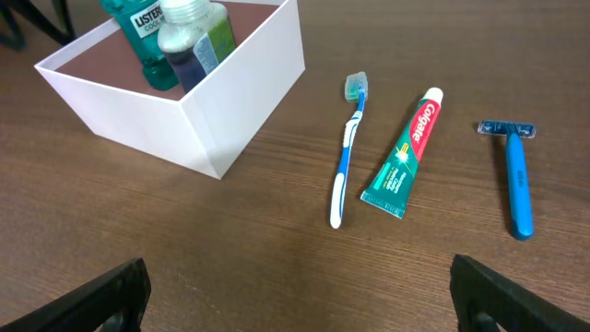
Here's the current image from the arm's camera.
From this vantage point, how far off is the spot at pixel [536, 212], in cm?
21.8
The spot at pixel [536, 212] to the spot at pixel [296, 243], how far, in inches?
7.0
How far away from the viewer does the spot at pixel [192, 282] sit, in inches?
8.8
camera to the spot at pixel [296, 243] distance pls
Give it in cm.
23.1
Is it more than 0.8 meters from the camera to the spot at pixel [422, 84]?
No.
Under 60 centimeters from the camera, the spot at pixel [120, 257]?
Yes.
